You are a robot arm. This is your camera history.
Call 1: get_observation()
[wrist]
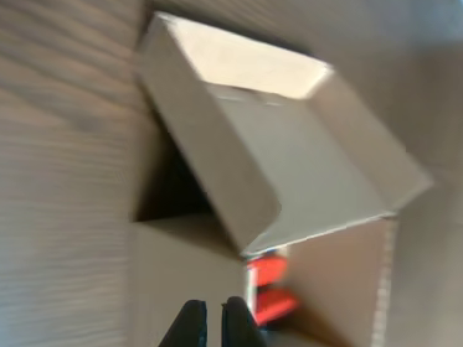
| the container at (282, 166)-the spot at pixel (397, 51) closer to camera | the container at (282, 166) |
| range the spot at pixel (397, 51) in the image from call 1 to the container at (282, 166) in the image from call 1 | 39 cm |
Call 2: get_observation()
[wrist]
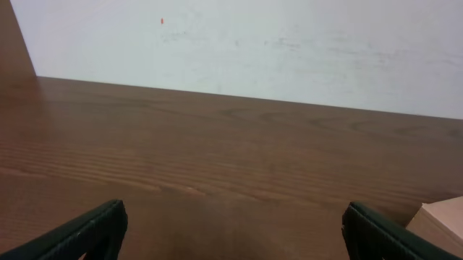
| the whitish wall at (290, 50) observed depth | 55 cm |
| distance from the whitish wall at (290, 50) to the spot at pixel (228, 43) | 15 cm |
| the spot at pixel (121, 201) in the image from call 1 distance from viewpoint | 25 cm |
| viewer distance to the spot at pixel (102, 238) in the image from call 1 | 25 cm |
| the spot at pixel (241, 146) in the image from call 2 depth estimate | 43 cm |
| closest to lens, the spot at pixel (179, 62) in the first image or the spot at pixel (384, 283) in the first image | the spot at pixel (179, 62) in the first image |
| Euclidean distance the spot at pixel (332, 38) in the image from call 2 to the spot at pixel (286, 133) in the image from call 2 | 25 cm |
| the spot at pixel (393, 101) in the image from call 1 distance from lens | 58 cm |
